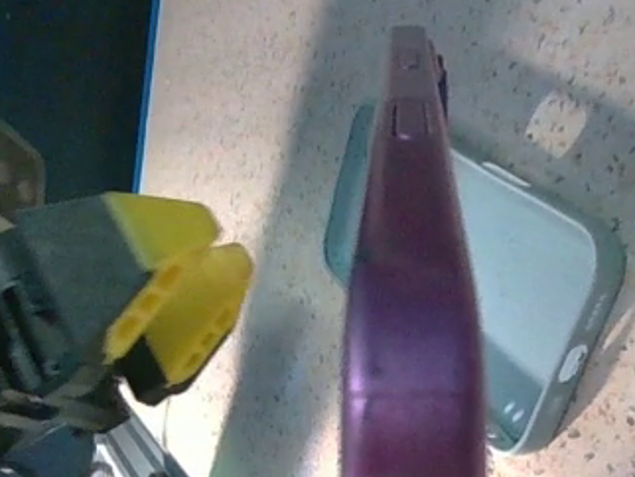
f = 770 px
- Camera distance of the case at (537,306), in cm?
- 22.2 centimeters
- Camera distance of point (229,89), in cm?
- 48.9 centimeters
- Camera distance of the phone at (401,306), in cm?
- 5.0 centimeters
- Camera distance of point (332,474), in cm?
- 32.8 centimeters
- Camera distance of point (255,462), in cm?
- 40.1 centimeters
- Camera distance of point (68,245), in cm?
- 28.1 centimeters
